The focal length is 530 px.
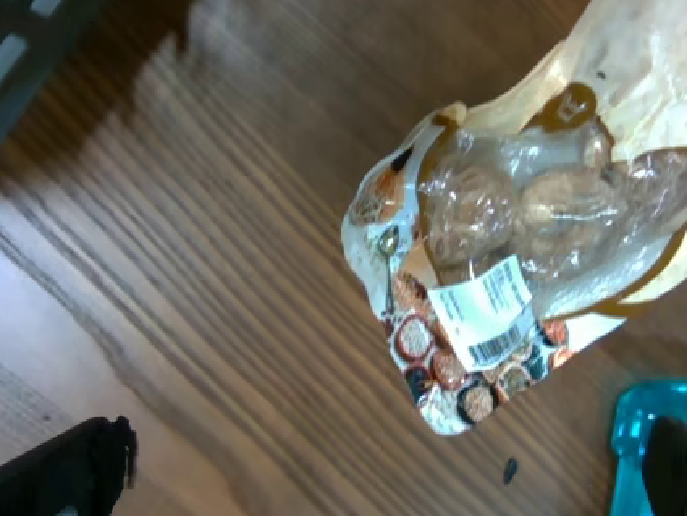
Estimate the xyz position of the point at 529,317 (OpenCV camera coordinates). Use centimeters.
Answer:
(8.0, 2.6, 22.0)

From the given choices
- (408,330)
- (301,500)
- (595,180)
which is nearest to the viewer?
(595,180)

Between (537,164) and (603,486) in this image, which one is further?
(603,486)

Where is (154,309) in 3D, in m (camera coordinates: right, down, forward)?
(-0.082, 0.023, 0.236)

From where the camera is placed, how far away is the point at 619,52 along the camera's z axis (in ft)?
0.61

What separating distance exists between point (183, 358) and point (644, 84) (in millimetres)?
216

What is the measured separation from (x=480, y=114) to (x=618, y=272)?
0.10 metres

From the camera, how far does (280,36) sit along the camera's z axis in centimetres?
22.0

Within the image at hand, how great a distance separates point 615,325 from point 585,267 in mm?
46

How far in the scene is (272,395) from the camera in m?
0.24

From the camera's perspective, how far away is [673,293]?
9.24 inches

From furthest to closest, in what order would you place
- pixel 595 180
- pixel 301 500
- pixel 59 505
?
pixel 301 500 > pixel 595 180 > pixel 59 505

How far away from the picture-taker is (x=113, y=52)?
0.728 ft

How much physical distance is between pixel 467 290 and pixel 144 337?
0.465 feet

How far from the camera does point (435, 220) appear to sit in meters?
0.20

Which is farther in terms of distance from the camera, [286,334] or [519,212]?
[286,334]

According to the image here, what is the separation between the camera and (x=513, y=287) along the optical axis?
20.6 centimetres

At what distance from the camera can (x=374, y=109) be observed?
0.735 feet

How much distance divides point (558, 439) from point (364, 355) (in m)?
0.10

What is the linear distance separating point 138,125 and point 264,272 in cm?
8.0

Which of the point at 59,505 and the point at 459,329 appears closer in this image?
the point at 59,505

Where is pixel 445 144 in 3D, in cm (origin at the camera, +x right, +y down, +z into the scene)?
(3.8, -4.2, 19.4)

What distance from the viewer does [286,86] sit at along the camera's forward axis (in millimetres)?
223
